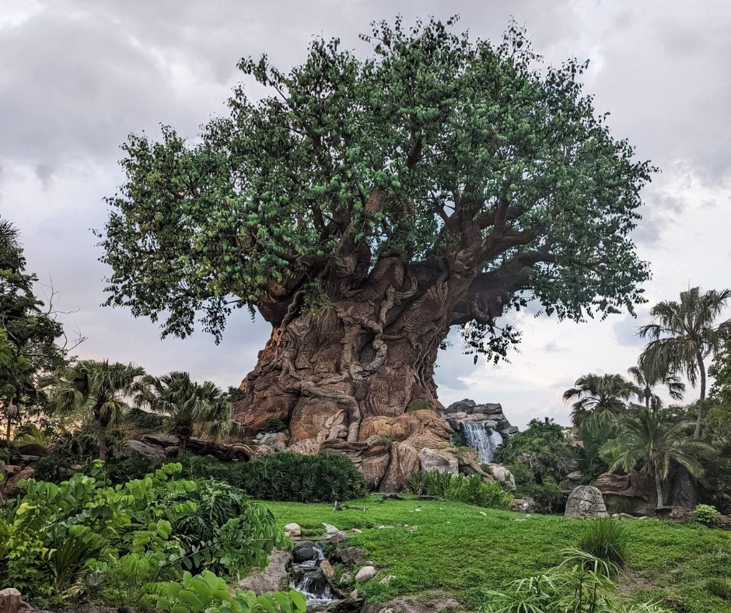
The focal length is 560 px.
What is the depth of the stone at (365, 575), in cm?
797.3
